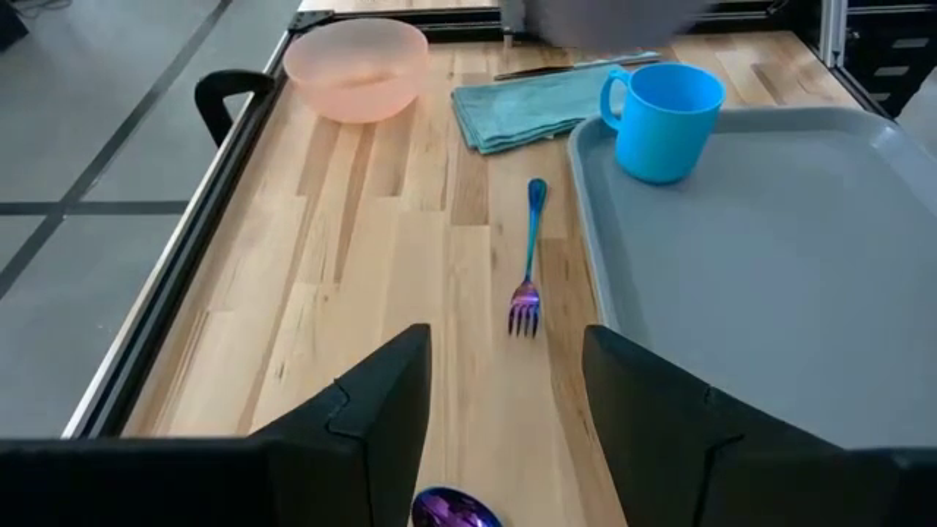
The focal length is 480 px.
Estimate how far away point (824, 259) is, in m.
0.417
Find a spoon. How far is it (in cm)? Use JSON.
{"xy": [434, 499], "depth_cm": 28.1}
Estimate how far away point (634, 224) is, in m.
0.452
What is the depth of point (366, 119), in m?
0.578
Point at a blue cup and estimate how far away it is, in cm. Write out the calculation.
Pixel: (675, 97)
Edge pixels: (635, 176), (673, 64)
Apparent size = sqrt((673 - 635)^2 + (176 - 64)^2) = 118 px
Physical size: about 11.3 cm
Distance = focal length * physical size / apparent size = 480 * 11.3 / 118 = 46.0 cm
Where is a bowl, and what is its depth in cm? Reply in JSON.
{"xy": [356, 63], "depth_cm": 67.5}
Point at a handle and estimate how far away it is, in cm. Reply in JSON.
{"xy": [617, 75], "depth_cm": 47.4}
